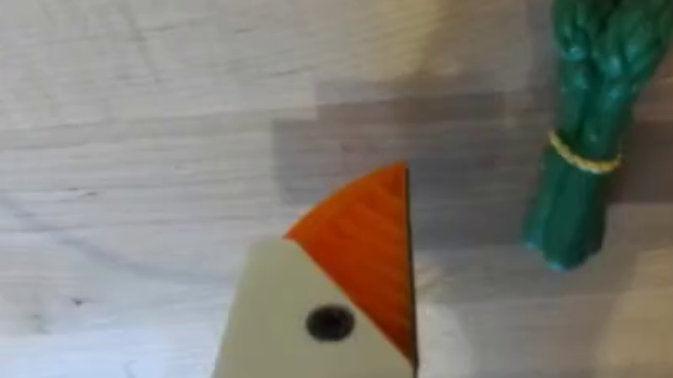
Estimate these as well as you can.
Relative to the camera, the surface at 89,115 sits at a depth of 16.9 cm.
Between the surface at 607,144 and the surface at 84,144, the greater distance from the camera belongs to the surface at 84,144.
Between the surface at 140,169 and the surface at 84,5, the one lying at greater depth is the surface at 140,169.
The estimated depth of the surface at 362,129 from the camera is 16.4 cm.
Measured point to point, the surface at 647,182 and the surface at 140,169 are 14.3 cm apart.
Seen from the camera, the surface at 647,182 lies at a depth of 16.6 cm.
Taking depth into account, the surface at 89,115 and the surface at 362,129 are 7.2 cm apart.
